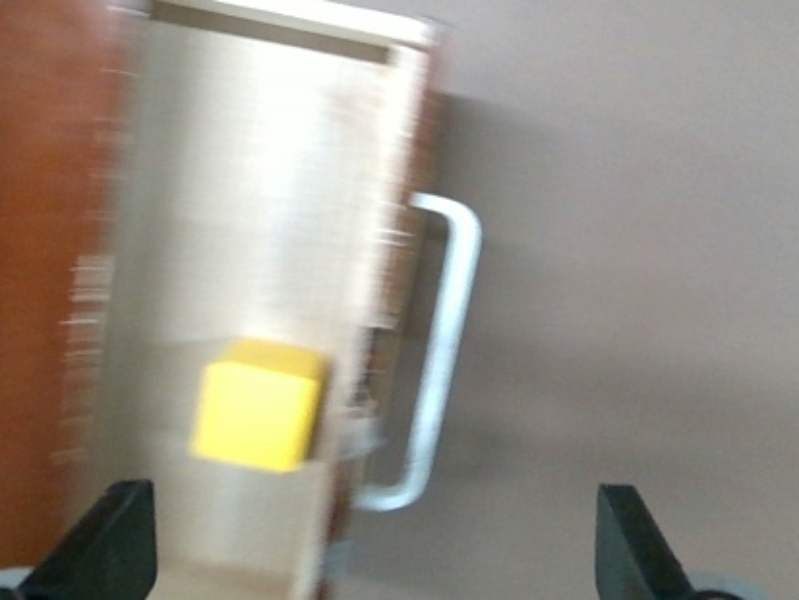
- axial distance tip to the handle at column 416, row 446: 36.0cm
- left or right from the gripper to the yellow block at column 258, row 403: left
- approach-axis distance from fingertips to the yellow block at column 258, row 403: 19.4cm
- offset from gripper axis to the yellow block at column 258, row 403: left: 7.1cm and down: 4.5cm
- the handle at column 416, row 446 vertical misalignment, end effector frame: down: 13.3cm
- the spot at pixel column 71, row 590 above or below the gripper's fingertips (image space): below
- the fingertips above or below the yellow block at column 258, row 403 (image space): below
